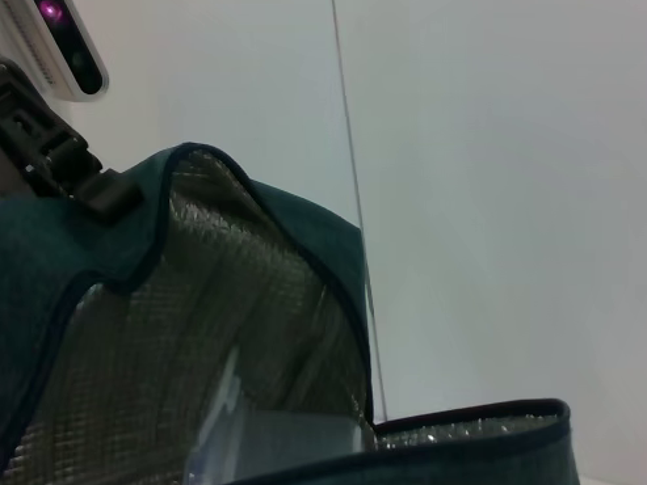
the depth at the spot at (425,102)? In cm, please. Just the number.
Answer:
61.8
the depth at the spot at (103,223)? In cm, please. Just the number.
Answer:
27.6
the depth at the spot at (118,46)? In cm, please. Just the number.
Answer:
100.0
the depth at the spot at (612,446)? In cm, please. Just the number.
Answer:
54.8
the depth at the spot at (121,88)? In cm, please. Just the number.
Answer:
101.7
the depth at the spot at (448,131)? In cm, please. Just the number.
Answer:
60.7
